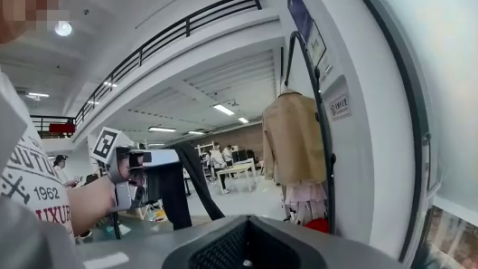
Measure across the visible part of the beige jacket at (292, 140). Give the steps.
True span ≈ 73.2 cm
Opposite edges: (288, 93), (296, 183)
Span in pixels = √((296 − 288)² + (183 − 93)²) = 90 px
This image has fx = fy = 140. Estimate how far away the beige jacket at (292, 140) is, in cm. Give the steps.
Distance = focal length × true span ÷ span in pixels = 140 × 73.2 ÷ 90 = 113.9 cm
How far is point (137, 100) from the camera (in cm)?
215.1
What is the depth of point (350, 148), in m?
0.683
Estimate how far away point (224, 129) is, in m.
5.910
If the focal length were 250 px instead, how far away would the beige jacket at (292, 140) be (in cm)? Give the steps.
Distance = focal length × true span ÷ span in pixels = 250 × 73.2 ÷ 90 = 203.3 cm
